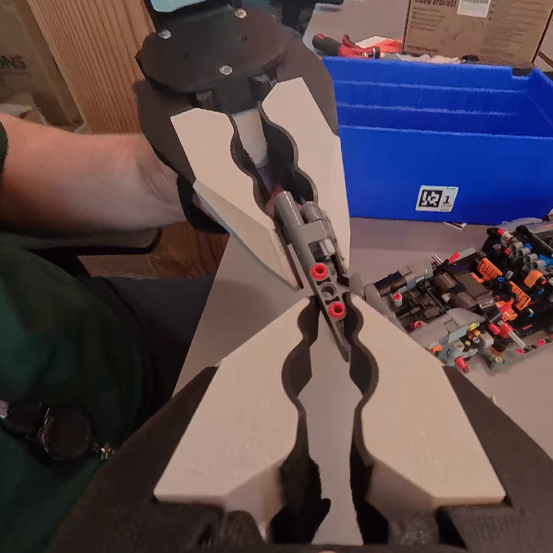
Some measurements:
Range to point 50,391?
about 223mm
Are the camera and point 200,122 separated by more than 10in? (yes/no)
no
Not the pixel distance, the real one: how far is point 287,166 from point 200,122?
about 45mm
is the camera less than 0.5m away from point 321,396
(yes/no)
yes
